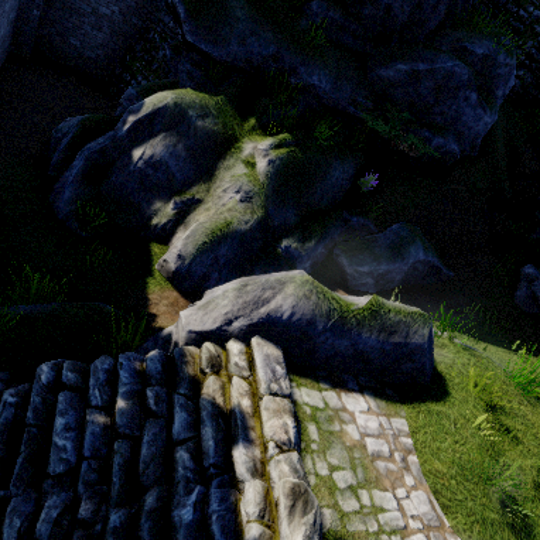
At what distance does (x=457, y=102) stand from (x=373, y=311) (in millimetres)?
9253

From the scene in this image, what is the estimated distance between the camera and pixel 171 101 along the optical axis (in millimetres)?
9393

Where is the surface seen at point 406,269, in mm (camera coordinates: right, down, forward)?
(3561, -37, 11936)

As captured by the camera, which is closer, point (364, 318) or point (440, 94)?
point (364, 318)

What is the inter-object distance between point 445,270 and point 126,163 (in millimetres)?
8976

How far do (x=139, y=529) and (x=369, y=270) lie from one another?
834 cm

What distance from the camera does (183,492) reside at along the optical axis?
15.2 feet

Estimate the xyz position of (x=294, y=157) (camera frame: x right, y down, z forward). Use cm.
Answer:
(57, -261, 1041)

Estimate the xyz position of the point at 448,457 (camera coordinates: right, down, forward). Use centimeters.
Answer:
(241, 252, 625)

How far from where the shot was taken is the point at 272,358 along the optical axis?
5.75 metres

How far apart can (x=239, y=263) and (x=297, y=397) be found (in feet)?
14.9

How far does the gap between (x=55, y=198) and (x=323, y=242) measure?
20.2ft

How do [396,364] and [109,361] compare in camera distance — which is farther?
[396,364]

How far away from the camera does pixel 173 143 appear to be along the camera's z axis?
9561mm

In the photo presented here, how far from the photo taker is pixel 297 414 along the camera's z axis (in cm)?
554

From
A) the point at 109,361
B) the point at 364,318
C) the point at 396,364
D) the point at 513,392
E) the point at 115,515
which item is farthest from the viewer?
the point at 513,392

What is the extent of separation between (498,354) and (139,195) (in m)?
8.70

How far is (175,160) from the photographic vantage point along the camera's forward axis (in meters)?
9.66

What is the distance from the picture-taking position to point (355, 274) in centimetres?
1144

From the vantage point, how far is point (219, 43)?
10.5m

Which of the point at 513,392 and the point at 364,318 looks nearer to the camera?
the point at 364,318

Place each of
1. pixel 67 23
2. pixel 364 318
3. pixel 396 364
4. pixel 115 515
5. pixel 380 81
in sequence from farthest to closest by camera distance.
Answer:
1. pixel 67 23
2. pixel 380 81
3. pixel 396 364
4. pixel 364 318
5. pixel 115 515

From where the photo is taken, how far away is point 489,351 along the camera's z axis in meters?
10.3
